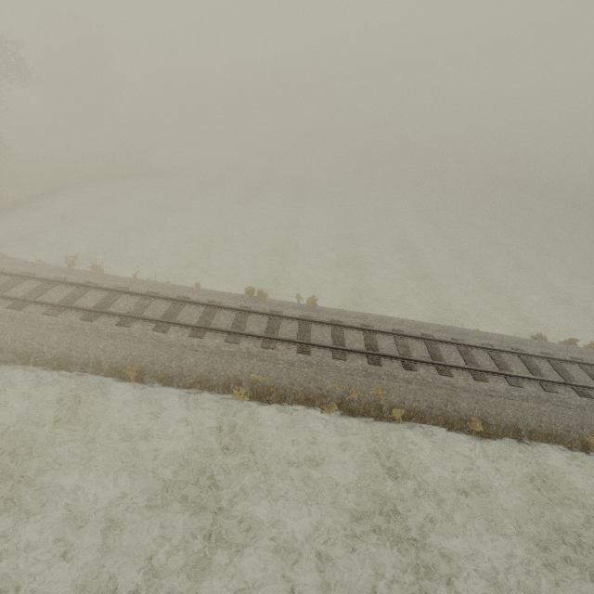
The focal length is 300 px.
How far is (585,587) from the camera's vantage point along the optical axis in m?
7.70

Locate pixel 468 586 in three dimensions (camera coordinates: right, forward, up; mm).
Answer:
(4266, 7398, -7202)

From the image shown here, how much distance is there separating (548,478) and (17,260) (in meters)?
24.5

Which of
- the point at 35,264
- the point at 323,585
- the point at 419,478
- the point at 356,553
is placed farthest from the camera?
the point at 35,264

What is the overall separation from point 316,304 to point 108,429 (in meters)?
10.1

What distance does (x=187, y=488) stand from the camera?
8320 millimetres

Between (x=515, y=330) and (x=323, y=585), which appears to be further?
(x=515, y=330)

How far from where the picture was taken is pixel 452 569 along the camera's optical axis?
7633mm

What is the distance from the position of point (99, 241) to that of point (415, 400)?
20196 millimetres

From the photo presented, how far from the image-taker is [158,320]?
38.5ft

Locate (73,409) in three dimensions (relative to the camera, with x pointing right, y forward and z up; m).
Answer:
(-7.34, 9.77, -3.71)

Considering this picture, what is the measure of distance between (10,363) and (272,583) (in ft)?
35.5

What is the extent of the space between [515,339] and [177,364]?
1571 centimetres

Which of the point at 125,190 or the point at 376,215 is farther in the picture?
the point at 376,215

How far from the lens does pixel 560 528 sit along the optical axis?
8805 mm

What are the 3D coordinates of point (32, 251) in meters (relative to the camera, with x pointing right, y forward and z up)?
(-14.95, 16.81, 2.55)

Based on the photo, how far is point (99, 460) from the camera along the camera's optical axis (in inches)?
339

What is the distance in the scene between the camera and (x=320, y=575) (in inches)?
282

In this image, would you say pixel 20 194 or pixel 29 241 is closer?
pixel 29 241

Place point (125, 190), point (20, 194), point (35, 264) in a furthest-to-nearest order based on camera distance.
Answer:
point (125, 190), point (20, 194), point (35, 264)

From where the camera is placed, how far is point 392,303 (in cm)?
1814

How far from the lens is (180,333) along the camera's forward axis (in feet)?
37.9
